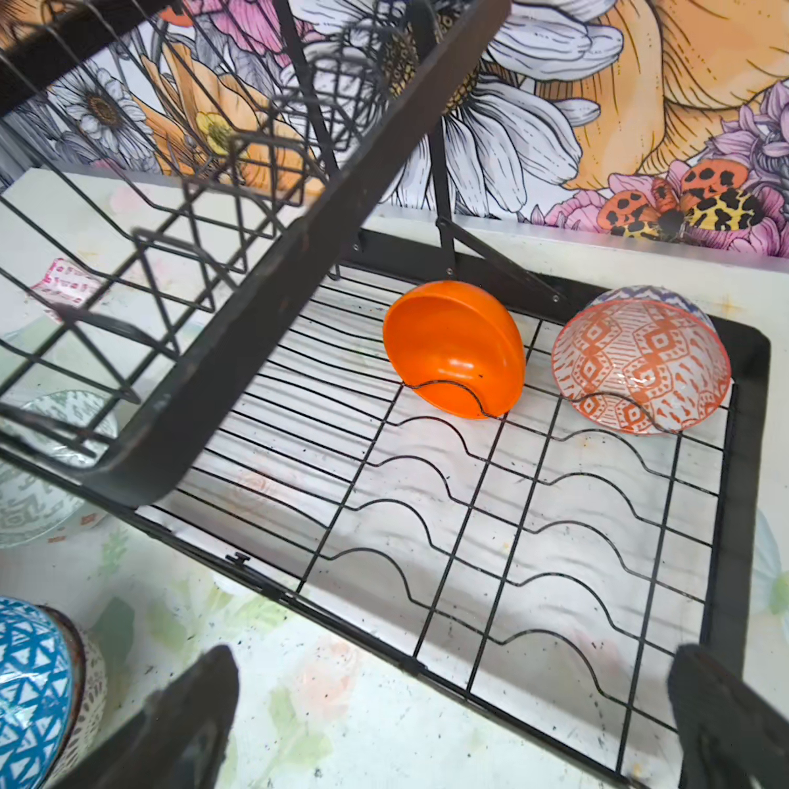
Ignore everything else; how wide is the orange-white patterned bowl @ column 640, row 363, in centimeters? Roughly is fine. About 10 cm
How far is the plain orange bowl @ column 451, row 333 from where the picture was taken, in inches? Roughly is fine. About 13 in
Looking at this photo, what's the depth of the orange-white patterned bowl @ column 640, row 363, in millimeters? About 323 mm
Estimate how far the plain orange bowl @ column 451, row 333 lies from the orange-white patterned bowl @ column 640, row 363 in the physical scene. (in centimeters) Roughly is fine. About 14 cm
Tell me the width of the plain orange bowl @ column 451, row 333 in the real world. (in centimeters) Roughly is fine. About 11 cm
